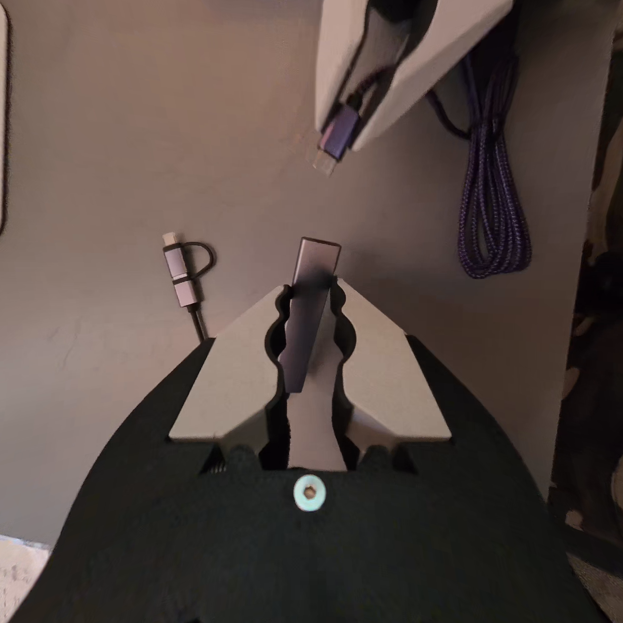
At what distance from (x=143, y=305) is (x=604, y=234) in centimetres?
41.7

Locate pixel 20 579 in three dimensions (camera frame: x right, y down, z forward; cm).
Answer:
(-28.5, 26.3, 25.6)

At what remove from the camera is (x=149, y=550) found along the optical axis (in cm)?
4.2

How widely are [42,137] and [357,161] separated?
0.925 feet

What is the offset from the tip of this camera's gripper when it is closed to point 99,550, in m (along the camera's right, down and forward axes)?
(-0.037, 0.057, -0.106)

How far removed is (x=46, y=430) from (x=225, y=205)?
10.60 inches

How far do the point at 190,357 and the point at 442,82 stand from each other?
0.23 meters

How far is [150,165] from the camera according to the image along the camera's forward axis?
0.22 metres

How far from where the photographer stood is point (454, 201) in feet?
0.58

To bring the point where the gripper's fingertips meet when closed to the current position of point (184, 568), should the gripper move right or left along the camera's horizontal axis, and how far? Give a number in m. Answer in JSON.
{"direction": "left", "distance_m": 0.020}

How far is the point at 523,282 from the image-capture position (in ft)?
0.56

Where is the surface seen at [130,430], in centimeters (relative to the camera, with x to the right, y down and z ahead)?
(-4.4, 2.9, 6.4)

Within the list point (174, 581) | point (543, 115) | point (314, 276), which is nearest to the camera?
point (174, 581)

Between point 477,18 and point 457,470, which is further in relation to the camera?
point 477,18

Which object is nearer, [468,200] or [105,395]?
[468,200]

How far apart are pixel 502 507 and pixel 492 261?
6.35 inches

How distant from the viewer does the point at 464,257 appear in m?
0.17

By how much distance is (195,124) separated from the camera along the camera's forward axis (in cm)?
20.8

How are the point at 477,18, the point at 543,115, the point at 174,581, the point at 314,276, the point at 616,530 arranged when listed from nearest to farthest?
the point at 174,581, the point at 477,18, the point at 314,276, the point at 543,115, the point at 616,530

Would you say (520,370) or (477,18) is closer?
(477,18)

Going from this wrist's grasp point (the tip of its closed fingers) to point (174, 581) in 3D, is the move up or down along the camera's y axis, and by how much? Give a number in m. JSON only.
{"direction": "down", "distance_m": 0.056}

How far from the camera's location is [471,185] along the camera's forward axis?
17.2 cm

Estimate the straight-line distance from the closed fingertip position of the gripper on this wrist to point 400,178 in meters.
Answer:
0.10

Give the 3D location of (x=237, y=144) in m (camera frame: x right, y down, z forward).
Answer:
(-0.058, -0.129, 0.202)

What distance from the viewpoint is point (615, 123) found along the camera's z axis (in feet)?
0.70

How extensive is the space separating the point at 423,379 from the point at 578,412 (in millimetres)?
234

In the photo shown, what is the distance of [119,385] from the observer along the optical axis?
0.23 meters
